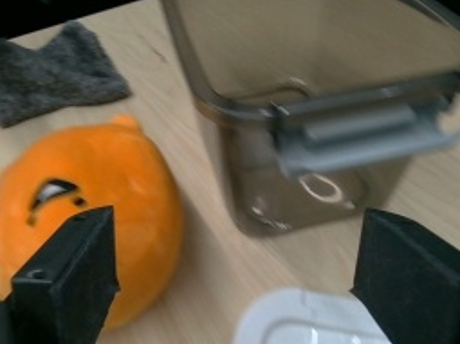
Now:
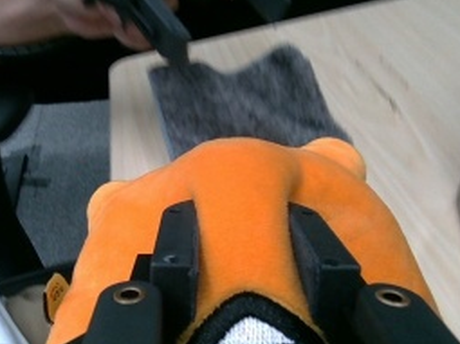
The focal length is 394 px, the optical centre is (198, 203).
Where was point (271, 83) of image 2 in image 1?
[67, 51]
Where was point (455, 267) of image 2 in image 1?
[192, 142]
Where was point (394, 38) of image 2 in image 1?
hidden
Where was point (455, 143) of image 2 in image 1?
hidden
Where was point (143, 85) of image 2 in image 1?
out of view
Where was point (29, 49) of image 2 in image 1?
out of view
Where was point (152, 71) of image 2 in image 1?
out of view
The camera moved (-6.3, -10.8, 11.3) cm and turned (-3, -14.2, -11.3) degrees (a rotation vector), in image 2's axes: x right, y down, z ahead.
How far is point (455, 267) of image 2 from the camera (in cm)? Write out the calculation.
Match in image 1: (192, 142)
Lens distortion: small
Corrected for the turn = (192, 142) rotated by (3, 14.2, 11.3) degrees = (306, 128)
Shift in x = 306 − 455 = -149 px
Pixels from centre = 306 − 198 = 108 px
Depth = (focal length × move right − pixels from centre × move ahead) / shift = (394 × (-6.3) − 108 × 11.3) / (-149) = (-2482.2 − 1220.4) / (-149) = -3702.6 / (-149) = 24.8 cm
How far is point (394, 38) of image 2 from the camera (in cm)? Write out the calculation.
Match in image 1: hidden, so can't triangulate
Depth by eye ≈ 42.2 cm
